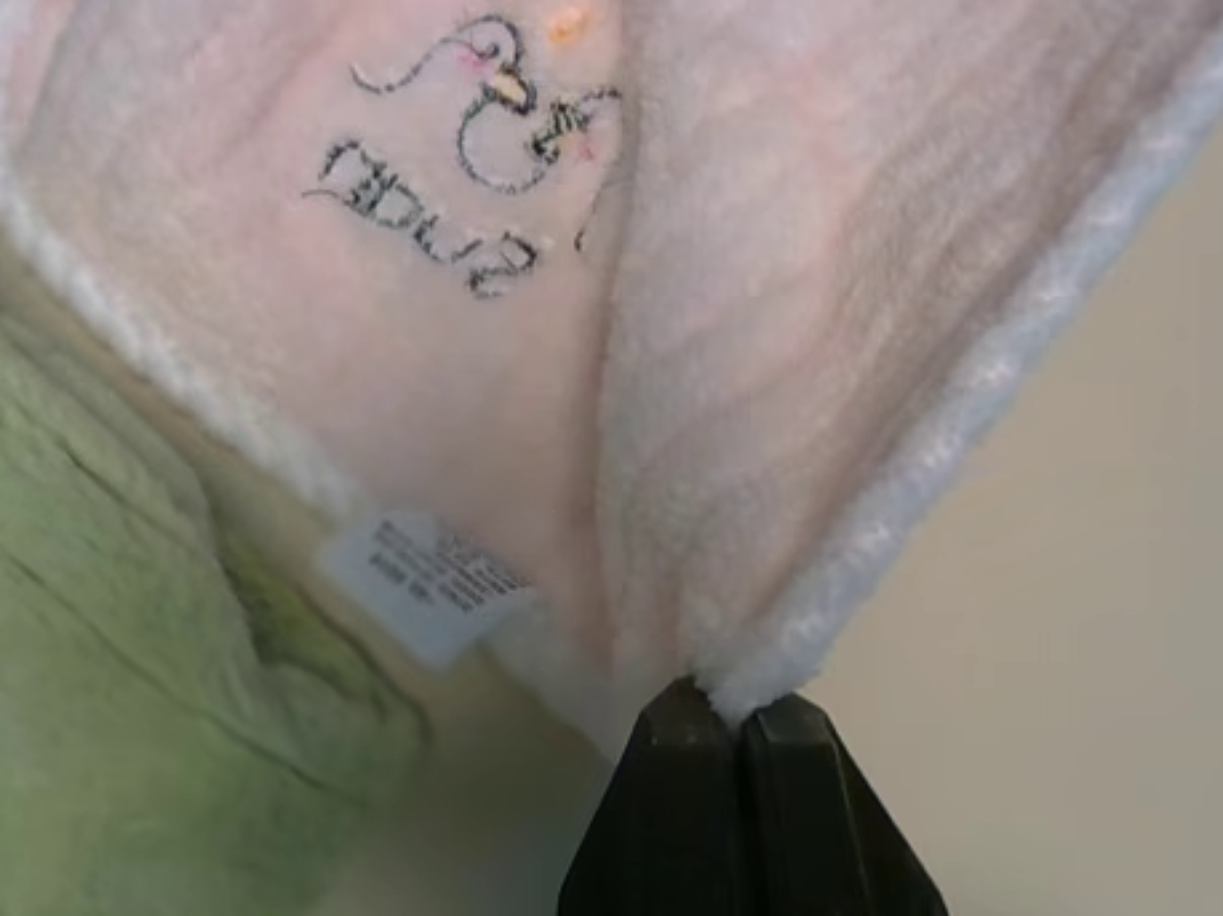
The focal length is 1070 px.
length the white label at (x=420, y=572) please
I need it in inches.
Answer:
Roughly 1.1 inches.
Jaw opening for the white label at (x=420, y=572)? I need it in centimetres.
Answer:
Roughly 1.9 centimetres.
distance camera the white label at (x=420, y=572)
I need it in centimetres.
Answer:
Roughly 16.8 centimetres.
